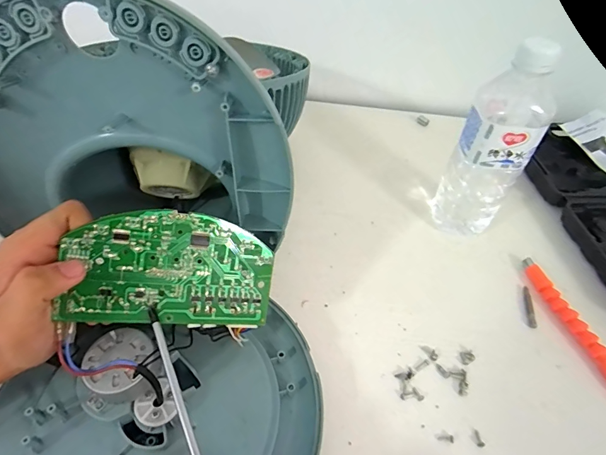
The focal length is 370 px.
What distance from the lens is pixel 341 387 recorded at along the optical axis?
0.323 m

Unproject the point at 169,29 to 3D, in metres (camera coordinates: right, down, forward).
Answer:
(-0.079, -0.117, 0.221)

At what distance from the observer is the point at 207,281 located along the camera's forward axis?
27.7 cm

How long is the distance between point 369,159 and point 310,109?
142 mm

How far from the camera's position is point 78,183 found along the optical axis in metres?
0.331

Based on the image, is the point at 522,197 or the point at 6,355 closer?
the point at 6,355

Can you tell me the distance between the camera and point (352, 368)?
0.334m

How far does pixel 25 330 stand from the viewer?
220mm

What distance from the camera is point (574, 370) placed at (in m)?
0.341

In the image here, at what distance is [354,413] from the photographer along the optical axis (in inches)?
12.20

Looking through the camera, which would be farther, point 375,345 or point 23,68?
point 375,345

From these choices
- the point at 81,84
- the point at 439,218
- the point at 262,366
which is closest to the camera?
the point at 81,84

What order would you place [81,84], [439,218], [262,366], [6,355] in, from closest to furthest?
1. [6,355]
2. [81,84]
3. [262,366]
4. [439,218]

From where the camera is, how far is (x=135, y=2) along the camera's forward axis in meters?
0.212

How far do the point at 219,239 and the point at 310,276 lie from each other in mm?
146

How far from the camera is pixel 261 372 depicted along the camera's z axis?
0.305 m

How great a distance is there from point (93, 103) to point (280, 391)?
261mm

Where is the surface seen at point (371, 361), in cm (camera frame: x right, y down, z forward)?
(6.2, 12.2, 33.9)

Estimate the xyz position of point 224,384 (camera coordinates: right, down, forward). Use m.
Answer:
(-0.063, 0.126, 0.298)

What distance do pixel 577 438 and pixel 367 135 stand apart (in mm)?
426

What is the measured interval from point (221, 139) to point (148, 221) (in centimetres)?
8.0

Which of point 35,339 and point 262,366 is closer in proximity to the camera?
point 35,339

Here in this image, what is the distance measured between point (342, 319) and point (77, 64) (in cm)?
29.8
